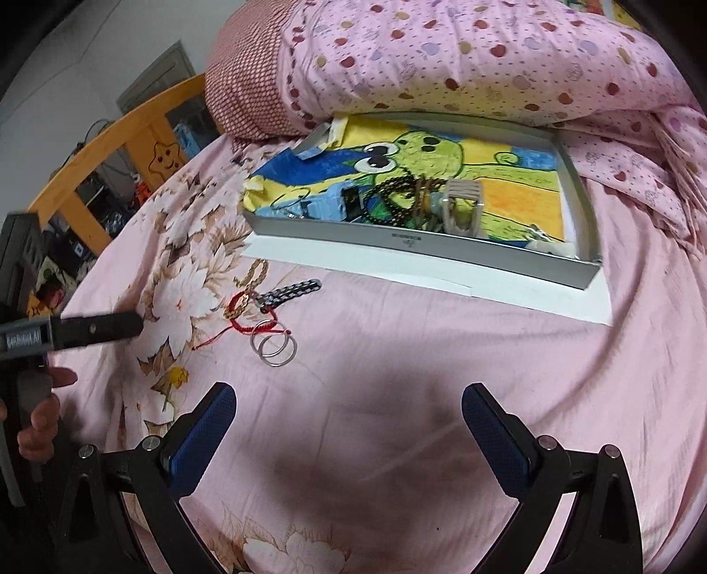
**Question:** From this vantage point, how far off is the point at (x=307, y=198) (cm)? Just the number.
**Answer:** 25

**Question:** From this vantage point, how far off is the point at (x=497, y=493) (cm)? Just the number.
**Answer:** 11

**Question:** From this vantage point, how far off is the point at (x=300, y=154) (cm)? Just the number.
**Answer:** 32

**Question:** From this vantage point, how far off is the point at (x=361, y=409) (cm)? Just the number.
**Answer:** 16

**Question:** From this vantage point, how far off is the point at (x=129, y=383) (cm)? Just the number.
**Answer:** 20

